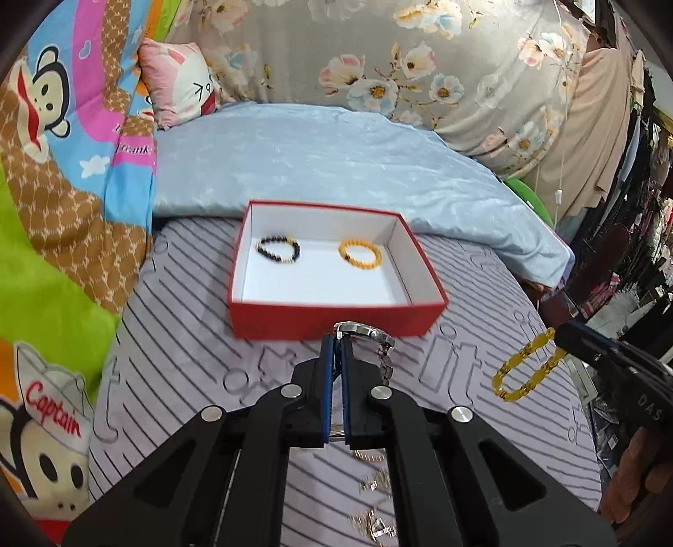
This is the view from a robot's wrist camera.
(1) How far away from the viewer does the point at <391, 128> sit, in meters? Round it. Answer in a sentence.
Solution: The point at <391, 128> appears at a camera distance of 0.96m.
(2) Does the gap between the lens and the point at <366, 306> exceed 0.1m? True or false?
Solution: True.
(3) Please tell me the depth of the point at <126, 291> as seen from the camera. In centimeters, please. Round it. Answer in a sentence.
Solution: The depth of the point at <126, 291> is 29cm.
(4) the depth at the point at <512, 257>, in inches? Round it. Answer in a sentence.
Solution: The point at <512, 257> appears at a camera distance of 21in.
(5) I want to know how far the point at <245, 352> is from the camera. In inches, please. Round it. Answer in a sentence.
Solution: The camera sees the point at <245, 352> at a depth of 10in.
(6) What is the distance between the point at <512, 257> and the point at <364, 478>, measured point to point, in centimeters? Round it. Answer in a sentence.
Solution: The point at <512, 257> and the point at <364, 478> sit about 59cm from each other.
